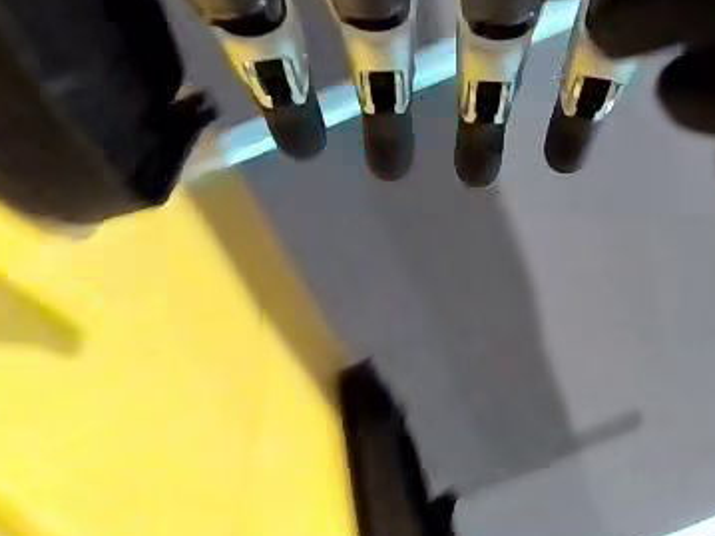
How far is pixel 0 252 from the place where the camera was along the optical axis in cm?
21.8

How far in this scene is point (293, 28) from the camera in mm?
125

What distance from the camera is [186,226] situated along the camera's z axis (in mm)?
382

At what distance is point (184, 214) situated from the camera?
387 millimetres

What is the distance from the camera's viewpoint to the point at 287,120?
19.3 centimetres

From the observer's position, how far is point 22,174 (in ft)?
0.738

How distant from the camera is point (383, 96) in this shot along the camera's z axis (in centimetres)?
18.9

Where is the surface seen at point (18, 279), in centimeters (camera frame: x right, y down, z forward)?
(-10.7, 0.5, 21.8)

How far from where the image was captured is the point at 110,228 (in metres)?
0.292

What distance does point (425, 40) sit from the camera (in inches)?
32.17

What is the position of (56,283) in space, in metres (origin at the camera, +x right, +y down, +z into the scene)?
(-0.104, 0.007, 0.235)

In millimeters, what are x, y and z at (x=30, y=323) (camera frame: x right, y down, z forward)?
(-102, 19, 212)
